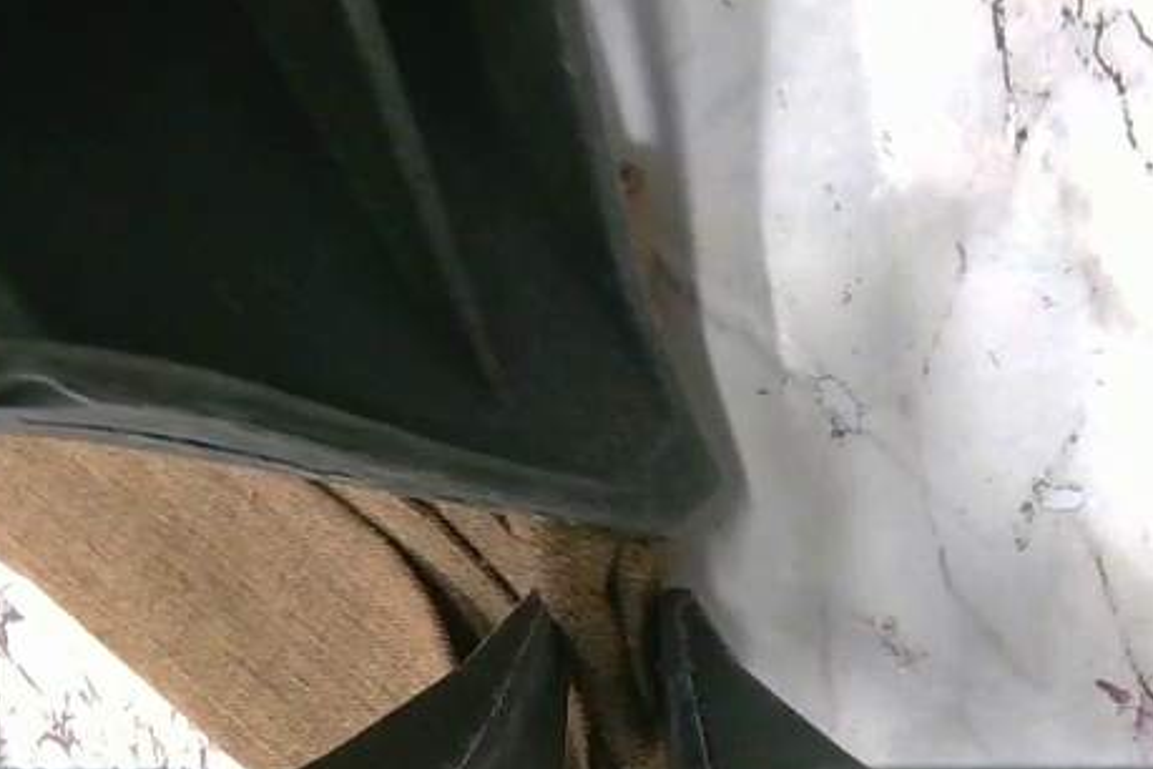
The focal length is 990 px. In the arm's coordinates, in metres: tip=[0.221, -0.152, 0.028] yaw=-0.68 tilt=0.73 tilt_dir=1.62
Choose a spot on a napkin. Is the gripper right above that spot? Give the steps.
Napkin: pixel (224, 599)
Where the gripper would land: (614, 611)
Gap right in the picture: about -0.091 m
Gap up in the picture: about -0.020 m
Picture right, in the arm's axes = (cos(yaw), sin(yaw)) = (cos(-0.68), sin(-0.68)) = (0.778, -0.629)
Picture up, in the arm's axes = (-sin(yaw), cos(yaw)) = (0.629, 0.778)
Move = gap right * picture right + gap up * picture up = -0.091 * (0.778, -0.629) + (-0.020) * (0.629, 0.778) = (-0.083, 0.042) m
New position = tip + move = (0.221, -0.152) + (-0.083, 0.042) = (0.138, -0.110) m
Length of the move = sqrt((-0.083)^2 + 0.042^2) = 0.093 m
Lined up (within 0.02 m)? 0.093 >= 0.02, so no
